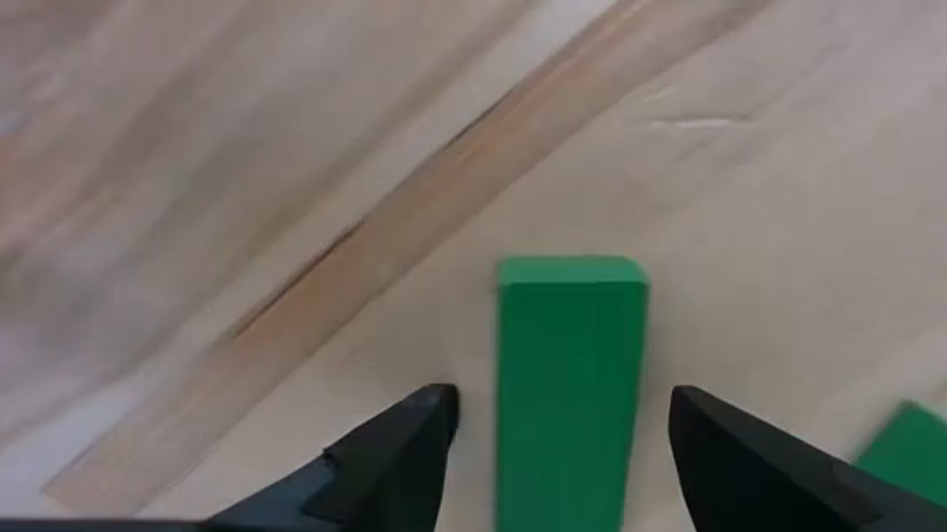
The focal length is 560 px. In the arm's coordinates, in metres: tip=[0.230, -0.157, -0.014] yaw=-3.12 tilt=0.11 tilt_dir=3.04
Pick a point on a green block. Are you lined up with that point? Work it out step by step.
Green block: at (572, 303)
Going straight down, the gripper lands at: (569, 413)
Offset right in the image: about 0.000 m
Offset up in the image: about 0.025 m
Image right, in the arm's axes = (cos(yaw), sin(yaw)) = (cos(-3.12), sin(-3.12)) = (-1.000, -0.022)
Image up, in the arm's axes = (-sin(yaw), cos(yaw)) = (0.022, -1.000)
Move = offset right * image right + offset up * image up = 0.000 * (-1.000, -0.022) + 0.025 * (0.022, -1.000) = (0.001, -0.025) m
Goal = tip + move = (0.230, -0.157) + (0.001, -0.025) = (0.231, -0.182) m
Length of the move = sqrt(0.001^2 + (-0.025)^2) = 0.025 m
Lined up (within 0.02 m)? 0.025 >= 0.02, so no
